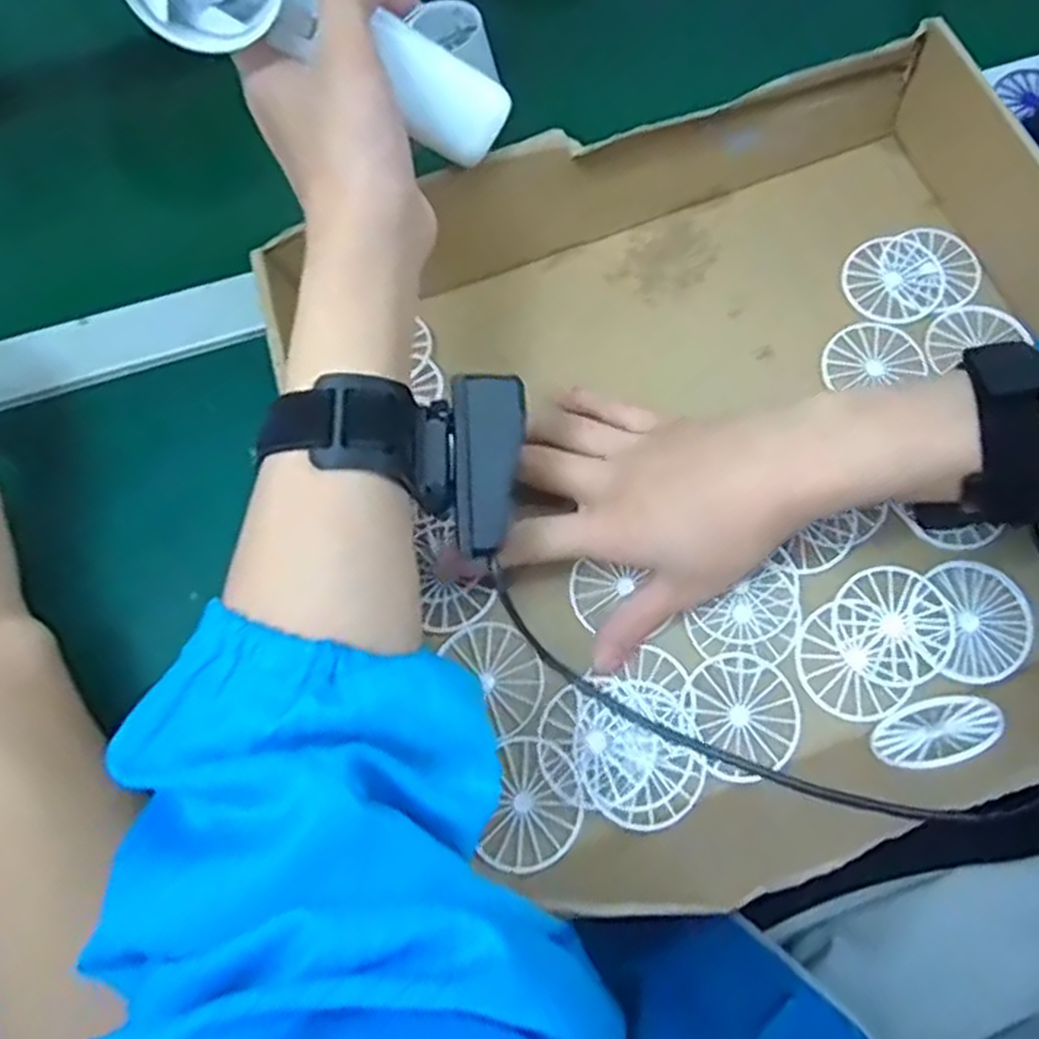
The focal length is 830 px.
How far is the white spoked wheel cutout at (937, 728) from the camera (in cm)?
32.5
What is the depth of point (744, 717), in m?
0.346
